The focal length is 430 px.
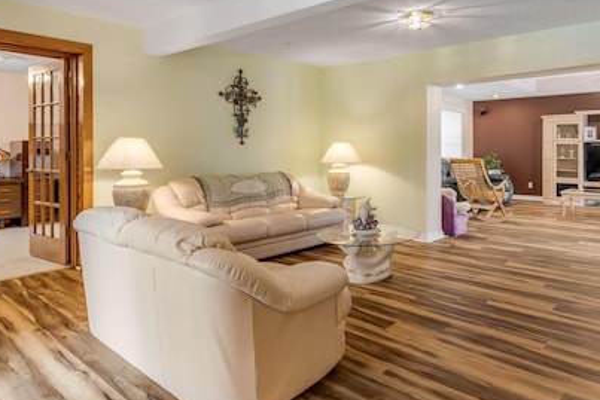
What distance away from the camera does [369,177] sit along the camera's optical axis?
20.4 ft

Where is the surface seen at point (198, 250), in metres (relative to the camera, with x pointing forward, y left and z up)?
(1.90, 0.45, -0.21)

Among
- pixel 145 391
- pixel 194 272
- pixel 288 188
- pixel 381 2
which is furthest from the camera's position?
pixel 288 188

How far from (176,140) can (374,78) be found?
9.49 feet

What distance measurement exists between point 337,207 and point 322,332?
3.43m

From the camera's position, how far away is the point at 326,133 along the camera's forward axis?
22.0ft

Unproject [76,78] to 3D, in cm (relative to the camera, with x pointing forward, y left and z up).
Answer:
(420, 227, 124)

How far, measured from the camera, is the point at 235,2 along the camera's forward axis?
3.50 m

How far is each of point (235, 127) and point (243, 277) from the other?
4.05m

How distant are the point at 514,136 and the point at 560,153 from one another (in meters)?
1.04

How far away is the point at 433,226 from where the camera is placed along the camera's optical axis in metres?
5.74

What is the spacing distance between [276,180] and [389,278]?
2104mm

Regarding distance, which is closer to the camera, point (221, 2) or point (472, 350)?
point (472, 350)

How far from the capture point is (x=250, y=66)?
5.65 m

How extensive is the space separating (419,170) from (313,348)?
3.92 metres

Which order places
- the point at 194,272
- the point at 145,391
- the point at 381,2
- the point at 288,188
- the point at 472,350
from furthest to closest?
1. the point at 288,188
2. the point at 381,2
3. the point at 472,350
4. the point at 145,391
5. the point at 194,272

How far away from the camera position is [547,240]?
577cm

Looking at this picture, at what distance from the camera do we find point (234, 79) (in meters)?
5.47

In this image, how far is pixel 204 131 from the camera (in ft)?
17.2

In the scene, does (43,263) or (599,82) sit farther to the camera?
(599,82)

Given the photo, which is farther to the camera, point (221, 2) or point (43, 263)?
point (43, 263)

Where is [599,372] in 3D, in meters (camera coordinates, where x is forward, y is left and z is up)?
(2.45, -1.60, -0.91)

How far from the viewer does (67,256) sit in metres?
4.44
